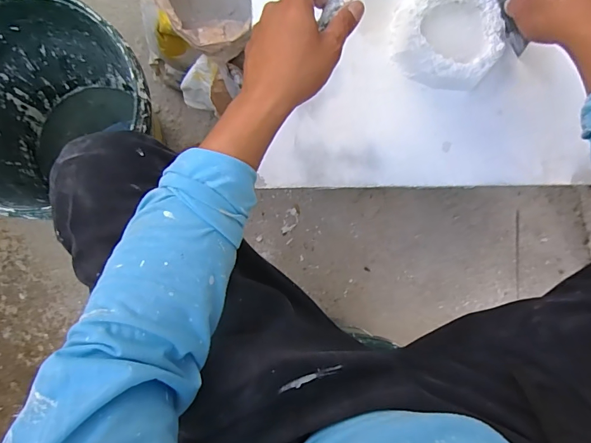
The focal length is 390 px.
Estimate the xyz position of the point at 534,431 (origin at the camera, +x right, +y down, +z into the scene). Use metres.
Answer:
(0.225, 0.200, 0.382)

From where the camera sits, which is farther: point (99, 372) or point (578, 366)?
point (578, 366)

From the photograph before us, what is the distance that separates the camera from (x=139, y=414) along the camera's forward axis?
22.9 cm

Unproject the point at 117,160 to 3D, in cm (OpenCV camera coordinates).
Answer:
(-15.9, -5.4, 33.6)

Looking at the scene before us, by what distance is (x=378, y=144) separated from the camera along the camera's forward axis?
55.0 centimetres

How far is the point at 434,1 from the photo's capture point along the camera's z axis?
54.1 centimetres

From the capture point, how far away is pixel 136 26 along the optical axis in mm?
858

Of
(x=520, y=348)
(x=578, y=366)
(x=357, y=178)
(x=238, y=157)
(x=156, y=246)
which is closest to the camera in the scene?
(x=156, y=246)

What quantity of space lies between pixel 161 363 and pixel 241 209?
135mm

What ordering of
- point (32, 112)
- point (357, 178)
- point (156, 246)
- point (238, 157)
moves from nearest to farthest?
1. point (156, 246)
2. point (238, 157)
3. point (357, 178)
4. point (32, 112)

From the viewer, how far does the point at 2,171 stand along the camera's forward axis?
65.3 centimetres

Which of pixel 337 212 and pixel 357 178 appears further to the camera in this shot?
pixel 337 212

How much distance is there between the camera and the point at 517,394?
0.411m

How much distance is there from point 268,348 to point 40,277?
719 millimetres

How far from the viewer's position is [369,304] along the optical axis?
87.8cm

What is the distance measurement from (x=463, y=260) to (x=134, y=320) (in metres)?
0.817

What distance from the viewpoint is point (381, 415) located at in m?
0.348

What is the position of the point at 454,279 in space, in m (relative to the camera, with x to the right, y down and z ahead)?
(0.353, 0.133, 0.909)

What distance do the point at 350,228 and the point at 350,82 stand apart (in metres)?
0.395

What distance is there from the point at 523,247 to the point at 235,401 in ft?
2.776

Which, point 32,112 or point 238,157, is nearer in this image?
point 238,157

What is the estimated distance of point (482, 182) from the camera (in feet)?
1.888

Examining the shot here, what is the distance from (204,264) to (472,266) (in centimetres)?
78.7
